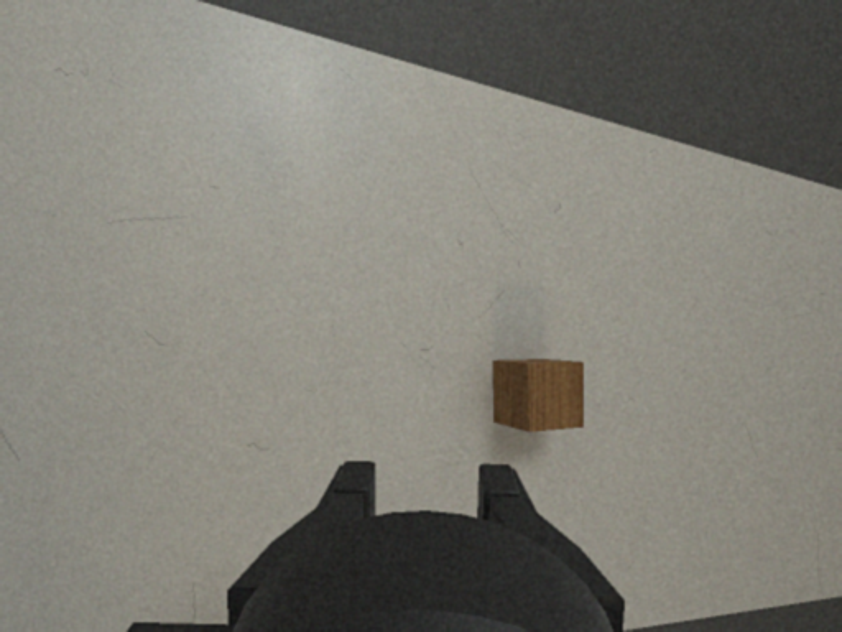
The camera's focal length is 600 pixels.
1. Test item: indicate whether the spot at column 250, row 25 is located left or right of the gripper.
Left
2. Is the block left or right of the gripper, and by how much in cm? A rough figure will do.
Right 5 cm
3. Hand frame: the spot at column 250, row 25's up/down offset from the tool axis in cm? A rough figure will do.
Up 16 cm
4. How should I move, left or right, to get my gripper in line with the spot at column 55, row 124?
Left
5. Camera view: the spot at column 305, row 474 left or right of the gripper?
Left
6. What's the camera depth reading for the block in cm? A rough figure will do.
Approximately 28 cm
7. What vertical jog, in the end effector's frame, puts the fingertips in line with the spot at column 55, row 124 in cm? A rough figure will do.
Up 12 cm
